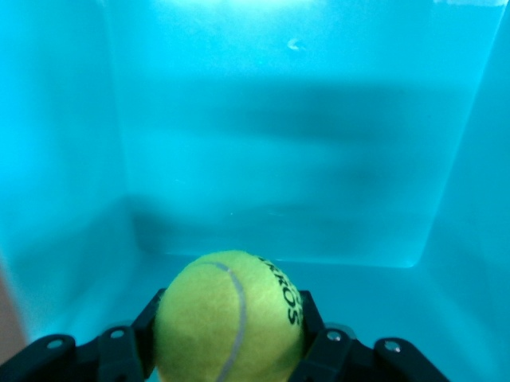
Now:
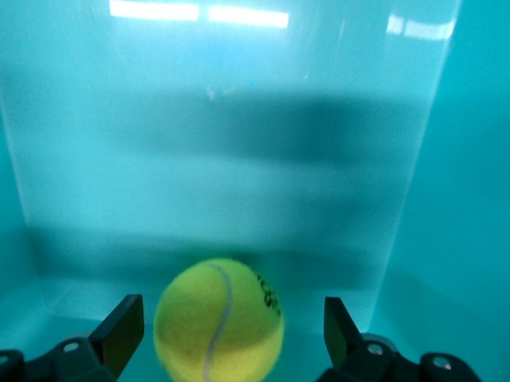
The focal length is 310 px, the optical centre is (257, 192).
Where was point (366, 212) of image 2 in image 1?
[418, 161]
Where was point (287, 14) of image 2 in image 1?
out of view
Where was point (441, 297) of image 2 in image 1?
[485, 224]
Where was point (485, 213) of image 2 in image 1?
out of view
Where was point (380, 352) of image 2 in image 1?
on the gripper
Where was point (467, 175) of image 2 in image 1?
out of view
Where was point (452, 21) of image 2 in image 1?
out of view
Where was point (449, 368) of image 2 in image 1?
on the gripper
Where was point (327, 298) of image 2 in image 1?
on the gripper
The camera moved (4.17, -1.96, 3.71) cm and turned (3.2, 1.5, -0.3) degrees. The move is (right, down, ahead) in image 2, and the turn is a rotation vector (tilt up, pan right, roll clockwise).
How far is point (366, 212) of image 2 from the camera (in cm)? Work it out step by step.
Match in image 1: (418, 161)
Lens distortion: small
Corrected for the turn = (418, 161) rotated by (-3.2, -1.5, 0.3) degrees = (407, 180)
Parallax in x = 407 - 366 = 41 px
Pixels from centre = 407 - 257 = 150 px
Depth = (focal length * move right - pixels from centre * move ahead) / parallax = (310 * 4.17 - 150 * 3.71) / 41 = (1292.7 - 556.5) / 41 = 736.2 / 41 = 18.0 cm
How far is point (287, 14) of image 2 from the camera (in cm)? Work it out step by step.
Match in image 1: out of view, so can't triangulate
Estimated depth ≈ 13.8 cm
